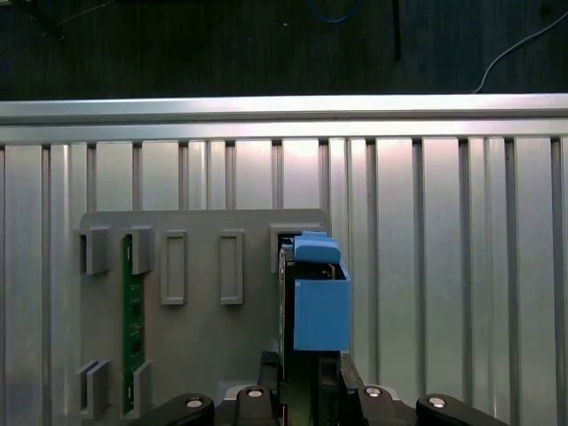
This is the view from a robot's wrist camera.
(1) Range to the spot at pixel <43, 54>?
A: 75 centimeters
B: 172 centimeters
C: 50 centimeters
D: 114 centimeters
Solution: D: 114 centimeters
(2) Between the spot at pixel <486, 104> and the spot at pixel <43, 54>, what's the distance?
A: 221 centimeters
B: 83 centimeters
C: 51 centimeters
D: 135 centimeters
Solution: D: 135 centimeters
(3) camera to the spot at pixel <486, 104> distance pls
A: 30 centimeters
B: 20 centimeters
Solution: A: 30 centimeters
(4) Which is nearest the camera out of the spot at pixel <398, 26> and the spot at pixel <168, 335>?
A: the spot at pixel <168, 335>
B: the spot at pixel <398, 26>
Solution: A: the spot at pixel <168, 335>
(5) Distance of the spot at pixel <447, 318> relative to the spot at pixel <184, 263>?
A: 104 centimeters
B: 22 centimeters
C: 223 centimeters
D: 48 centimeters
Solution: B: 22 centimeters
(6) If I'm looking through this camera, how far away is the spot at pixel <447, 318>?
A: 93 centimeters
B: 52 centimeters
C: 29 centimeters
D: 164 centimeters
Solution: C: 29 centimeters
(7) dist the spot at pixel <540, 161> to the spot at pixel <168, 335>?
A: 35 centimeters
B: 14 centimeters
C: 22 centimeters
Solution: A: 35 centimeters
